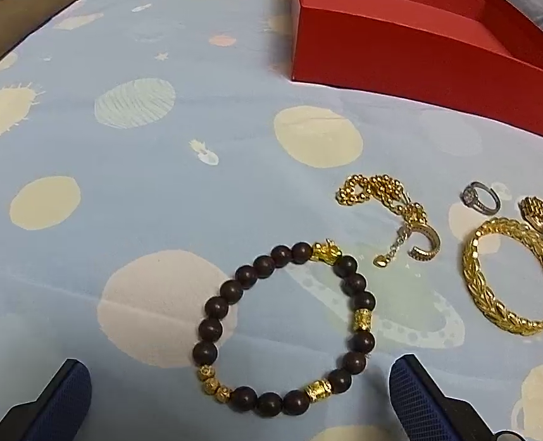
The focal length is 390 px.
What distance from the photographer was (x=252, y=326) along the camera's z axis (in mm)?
129

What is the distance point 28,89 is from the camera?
0.695ft

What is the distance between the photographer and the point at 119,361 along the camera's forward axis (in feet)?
0.376

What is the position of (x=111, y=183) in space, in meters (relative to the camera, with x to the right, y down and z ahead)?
(-0.071, -0.017, 0.164)

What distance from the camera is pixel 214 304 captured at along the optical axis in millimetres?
127

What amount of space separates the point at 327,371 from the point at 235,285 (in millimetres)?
43

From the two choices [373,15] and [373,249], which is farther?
[373,15]

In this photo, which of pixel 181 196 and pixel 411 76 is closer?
pixel 181 196

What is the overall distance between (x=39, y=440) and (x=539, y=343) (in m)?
0.181

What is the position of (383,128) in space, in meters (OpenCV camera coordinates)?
(0.062, -0.051, 0.207)

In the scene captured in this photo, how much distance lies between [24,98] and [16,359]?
17.4 cm

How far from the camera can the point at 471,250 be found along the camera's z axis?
0.153m

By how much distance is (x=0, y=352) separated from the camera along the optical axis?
109mm

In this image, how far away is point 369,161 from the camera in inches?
7.41

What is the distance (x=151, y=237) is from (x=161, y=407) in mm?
66

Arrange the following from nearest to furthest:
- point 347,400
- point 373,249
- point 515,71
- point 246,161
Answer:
point 347,400, point 373,249, point 246,161, point 515,71

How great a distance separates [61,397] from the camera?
8.6 centimetres
